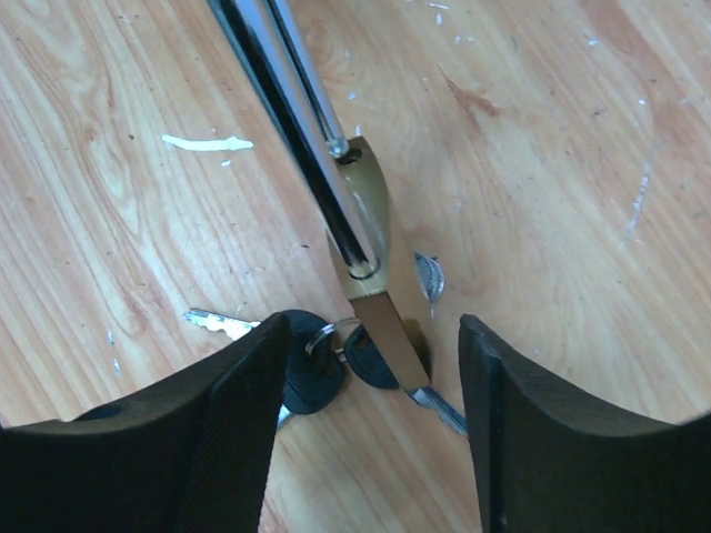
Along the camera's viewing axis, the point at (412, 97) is 177 mm out.
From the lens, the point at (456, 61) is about 177 mm away.
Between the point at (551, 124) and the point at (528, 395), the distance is 125 mm.
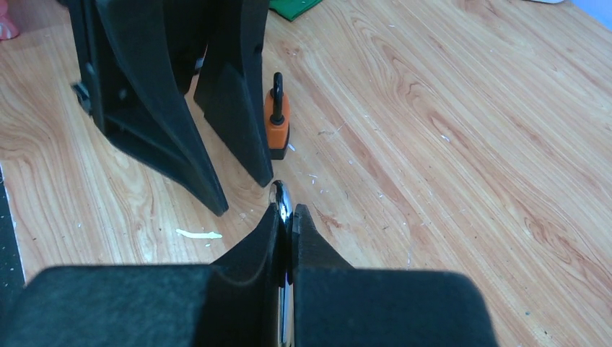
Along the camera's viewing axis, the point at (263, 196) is 252 mm out.
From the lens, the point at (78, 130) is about 261 mm away.
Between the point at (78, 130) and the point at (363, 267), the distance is 261 mm.
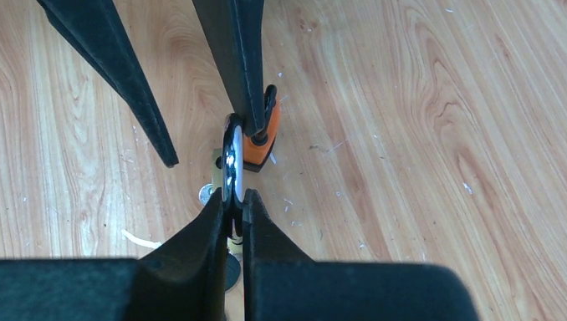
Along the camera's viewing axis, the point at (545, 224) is 291 mm out.
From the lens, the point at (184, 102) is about 267 mm away.
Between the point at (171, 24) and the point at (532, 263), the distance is 331 mm.
